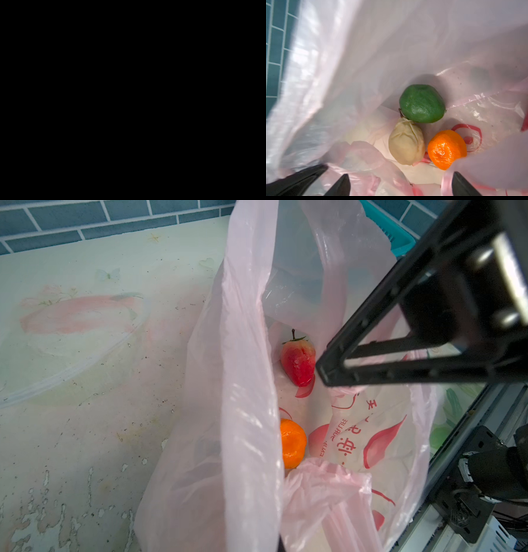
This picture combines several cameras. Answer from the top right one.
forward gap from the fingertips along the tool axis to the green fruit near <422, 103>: 137 millimeters
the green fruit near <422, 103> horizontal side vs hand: Right
